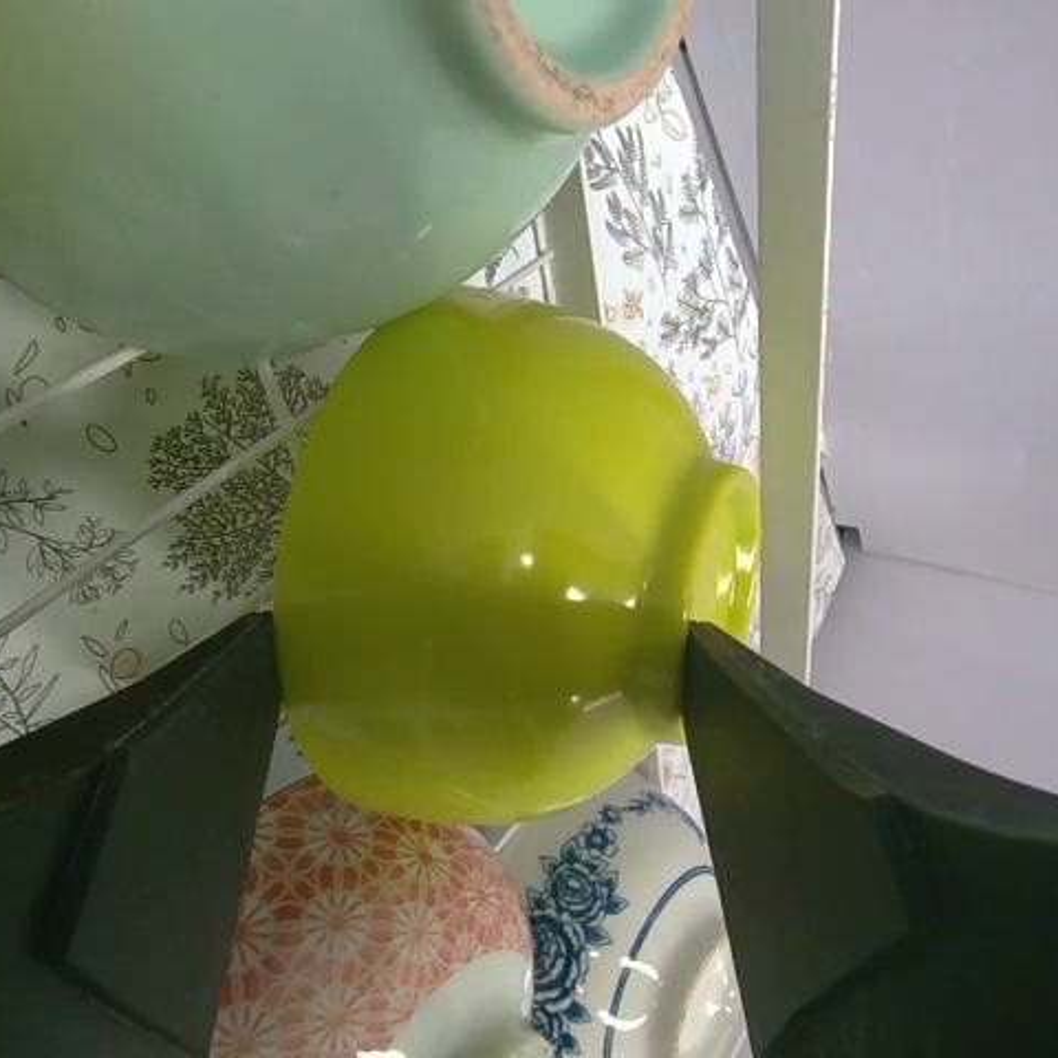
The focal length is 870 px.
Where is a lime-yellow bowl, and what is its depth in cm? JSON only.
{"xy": [514, 523], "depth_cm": 12.9}
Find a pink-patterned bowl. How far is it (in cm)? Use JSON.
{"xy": [382, 942], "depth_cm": 15.9}
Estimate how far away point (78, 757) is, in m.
0.086
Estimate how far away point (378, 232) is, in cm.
10.7
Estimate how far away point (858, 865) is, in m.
0.078
